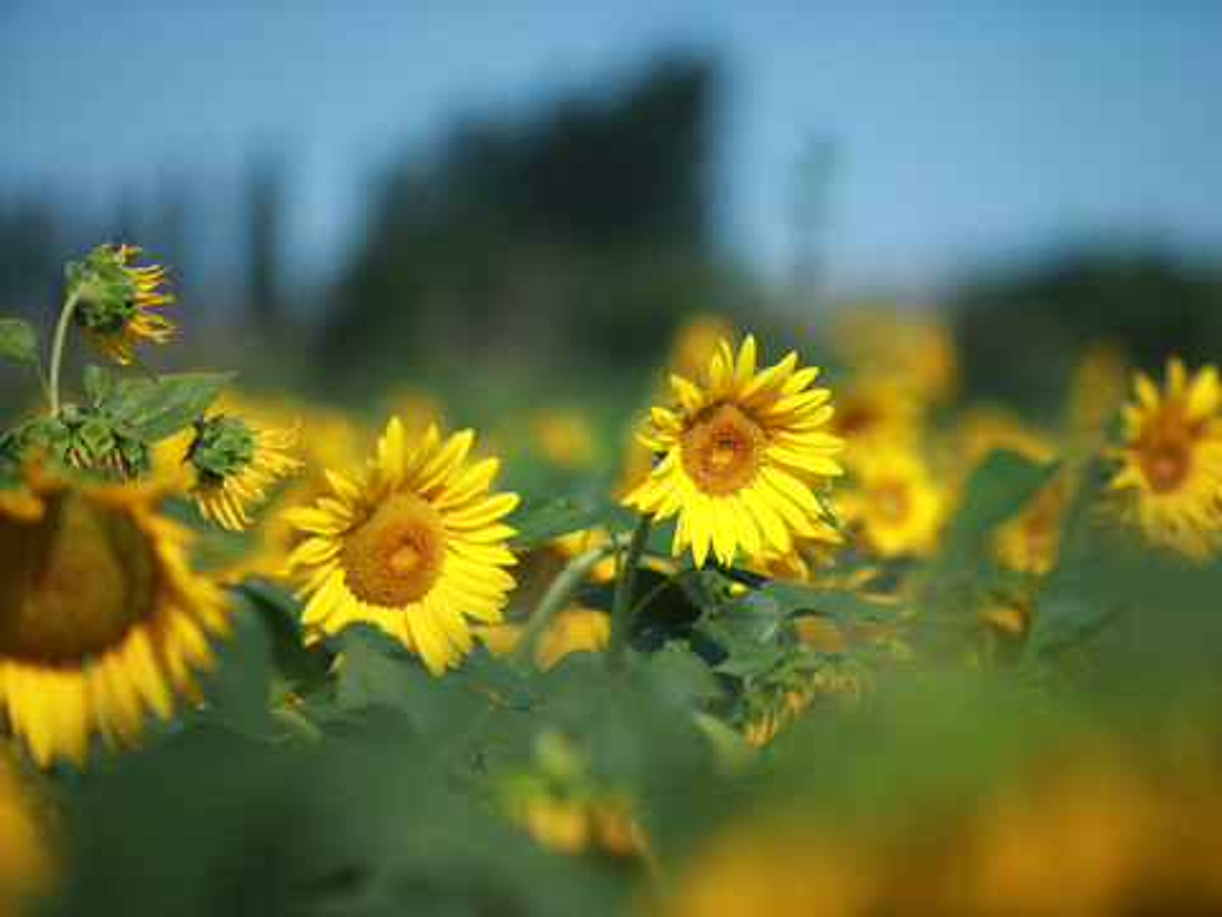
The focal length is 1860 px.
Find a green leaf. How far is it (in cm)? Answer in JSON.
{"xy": [831, 602], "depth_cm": 123.7}
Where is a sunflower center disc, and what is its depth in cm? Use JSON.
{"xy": [395, 551], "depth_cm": 130.4}
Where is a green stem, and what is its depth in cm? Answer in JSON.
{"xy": [625, 594], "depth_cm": 127.4}
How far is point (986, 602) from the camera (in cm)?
141.6
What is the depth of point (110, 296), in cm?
137.7
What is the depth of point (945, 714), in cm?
84.2
